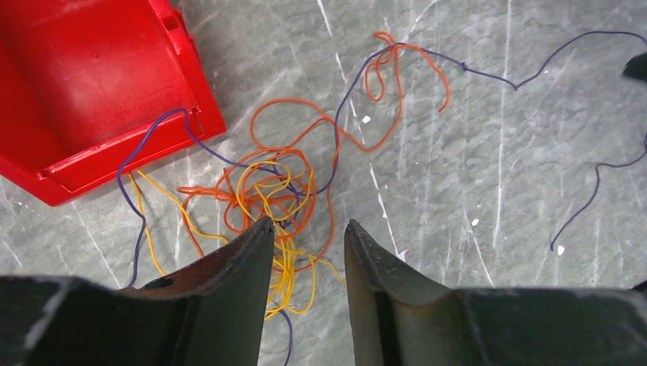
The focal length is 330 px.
How much is the distance from the surface at (47, 140) to the grey marbled counter at pixel (473, 152)? -> 33.8 centimetres.
How much is the distance from the red plastic bin at pixel (91, 84) to the surface at (184, 292)? -> 23.8 centimetres.
How much is the distance from the surface at (49, 191) to the surface at (332, 306)? -> 21.5 centimetres.
How much is the distance from the surface at (239, 126) to the surface at (391, 192)? -> 14.0 centimetres.
Compare the depth of the grey marbled counter at pixel (473, 152) and the red plastic bin at pixel (91, 84); which is closer to the camera? -> The red plastic bin.
